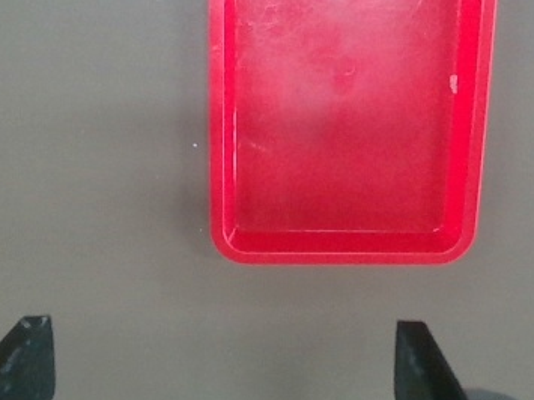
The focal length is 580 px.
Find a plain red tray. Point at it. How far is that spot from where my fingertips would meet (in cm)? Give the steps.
Where the fingertips would meet: pixel (230, 333), depth: about 16.4 cm
Plain red tray: pixel (349, 47), depth: about 56.6 cm
Forward = object depth - fingertip depth = 56.6 - 16.4 = 40.2 cm
Right of the fingertips: about 9.0 cm
Down from the fingertips: about -13.2 cm
Distance = sqrt(forward^2 + right^2 + down^2) = sqrt(40.2^2 + 9.0^2 + (-13.2)^2) = 43.3 cm
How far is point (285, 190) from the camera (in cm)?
59.5
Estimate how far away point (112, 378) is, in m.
0.64
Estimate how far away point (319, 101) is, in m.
0.58
